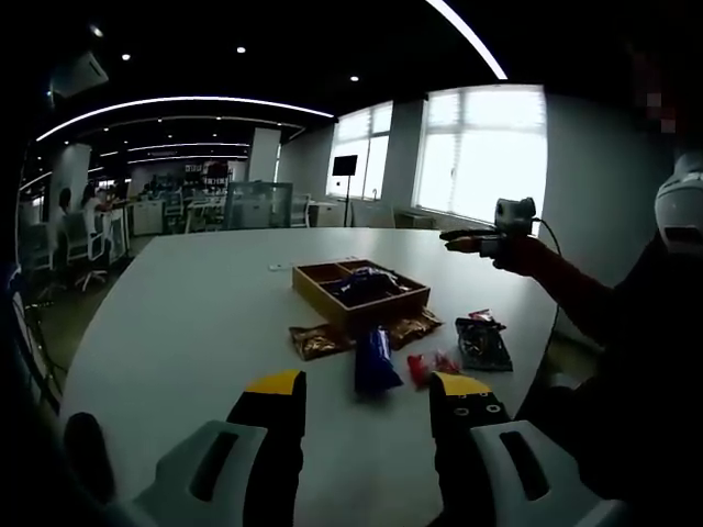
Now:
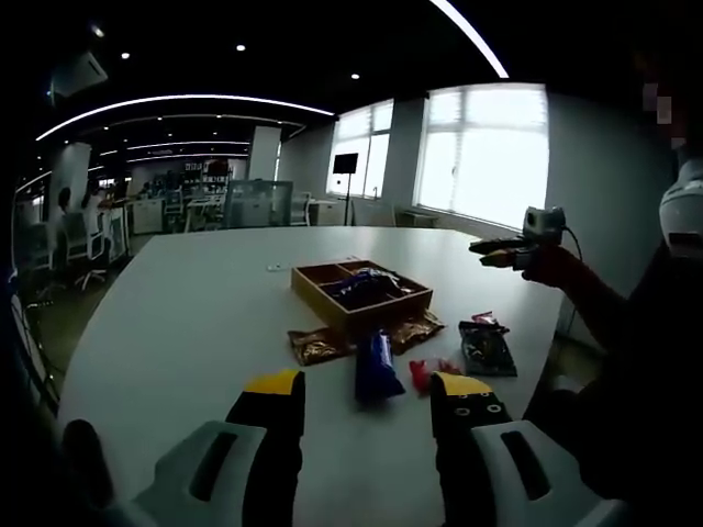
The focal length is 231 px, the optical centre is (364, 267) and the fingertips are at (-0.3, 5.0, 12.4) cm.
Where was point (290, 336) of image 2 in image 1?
[291, 332]
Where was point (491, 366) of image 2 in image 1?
[487, 361]
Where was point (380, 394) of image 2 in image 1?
[379, 387]
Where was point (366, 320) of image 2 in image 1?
[365, 316]
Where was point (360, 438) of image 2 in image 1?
[360, 431]
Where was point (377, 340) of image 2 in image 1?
[375, 336]
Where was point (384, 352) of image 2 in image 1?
[382, 346]
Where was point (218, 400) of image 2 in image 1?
[221, 395]
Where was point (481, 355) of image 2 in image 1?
[478, 350]
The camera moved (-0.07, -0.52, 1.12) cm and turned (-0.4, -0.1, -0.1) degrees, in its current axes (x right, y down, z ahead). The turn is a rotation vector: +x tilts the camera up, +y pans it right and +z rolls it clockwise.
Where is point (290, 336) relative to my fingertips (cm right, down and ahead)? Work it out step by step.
Same point in image 1: (291, 332)
Lens distortion: small
Corrected for the turn = (291, 332) rotated by (0.4, 0.1, 0.1) degrees = (291, 330)
Parallax in y = 330 - 336 = -6 px, too small to triangulate
Depth ≈ 29.4 cm
Right of the camera ≈ -10.1 cm
Down from the camera ≈ 9.4 cm
From the fingertips = (right, down, depth) - fingertips = (-10.1, 9.4, 29.4) - (-0.3, 5.0, 12.4) = (-9.8, 4.4, 17.0) cm
Is that point where the fingertips would close? no
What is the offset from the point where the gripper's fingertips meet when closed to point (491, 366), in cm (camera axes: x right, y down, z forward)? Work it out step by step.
Same point in image 1: (487, 361)
Lens distortion: too large to triangulate
Depth ≈ 27.3 cm
Right of the camera ≈ 18.3 cm
Down from the camera ≈ 14.2 cm
From the fingertips = (right, down, depth) - fingertips = (18.3, 14.2, 27.3) - (-0.3, 5.0, 12.4) = (18.6, 9.2, 14.9) cm
Is that point where the fingertips would close? no
